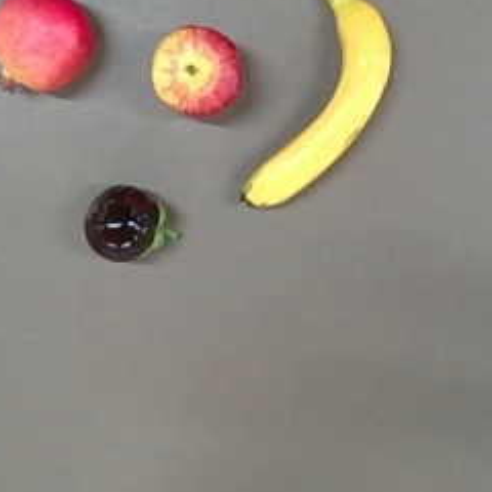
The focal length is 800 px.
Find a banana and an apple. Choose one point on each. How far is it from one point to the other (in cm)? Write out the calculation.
Banana: pixel (335, 109), depth ≈ 62.5 cm
Apple: pixel (195, 70), depth ≈ 59.4 cm
Gap across the image ≈ 11.0 cm
Depth gap = 62.5 - 59.4 = 3.1 cm
Straight-line distance = sqrt(gap across the image^2 + depth gap^2) = sqrt(11.0^2 + 3.1^2) = 11.4 cm
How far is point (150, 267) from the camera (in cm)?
67.9
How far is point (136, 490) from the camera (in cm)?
70.5
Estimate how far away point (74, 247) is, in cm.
67.8
